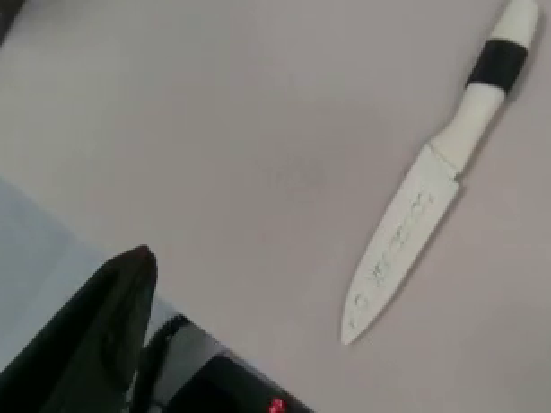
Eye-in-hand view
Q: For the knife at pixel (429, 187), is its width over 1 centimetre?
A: yep
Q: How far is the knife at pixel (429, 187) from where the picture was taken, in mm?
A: About 303 millimetres.
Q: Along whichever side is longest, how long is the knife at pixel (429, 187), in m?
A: 0.198 metres or so.
